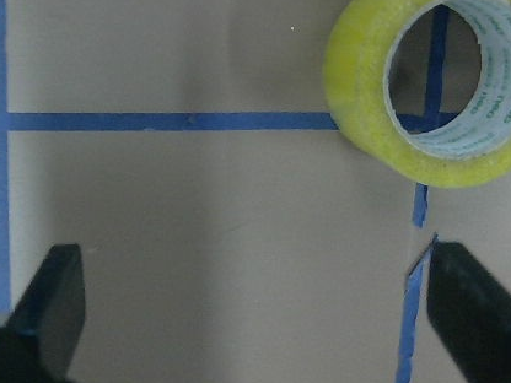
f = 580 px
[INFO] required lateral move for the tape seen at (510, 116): right
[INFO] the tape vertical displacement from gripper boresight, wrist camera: 1.2 cm up
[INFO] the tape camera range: 29.9 cm
